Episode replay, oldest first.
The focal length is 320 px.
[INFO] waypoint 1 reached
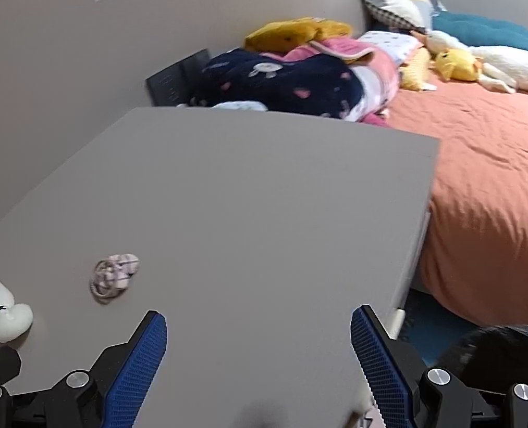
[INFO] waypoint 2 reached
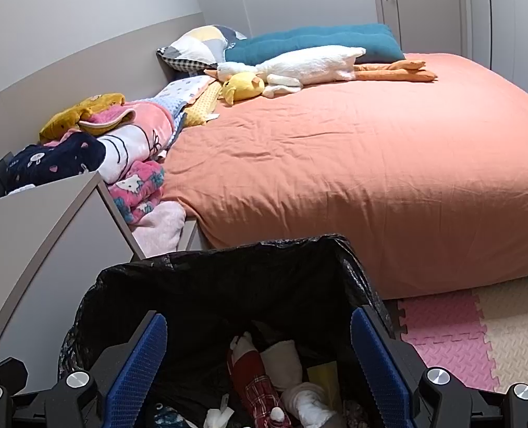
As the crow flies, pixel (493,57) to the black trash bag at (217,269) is 299.7 centimeters.
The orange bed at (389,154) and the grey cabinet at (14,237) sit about 92.1 centimeters from each other.
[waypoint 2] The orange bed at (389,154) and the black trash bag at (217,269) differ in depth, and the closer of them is the black trash bag.
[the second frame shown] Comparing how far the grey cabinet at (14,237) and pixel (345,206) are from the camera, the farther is pixel (345,206).
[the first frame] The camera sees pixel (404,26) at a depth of 134.8 centimeters.
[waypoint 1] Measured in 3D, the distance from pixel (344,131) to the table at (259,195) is 12.6 centimeters.
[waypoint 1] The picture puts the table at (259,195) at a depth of 27.1 centimeters.
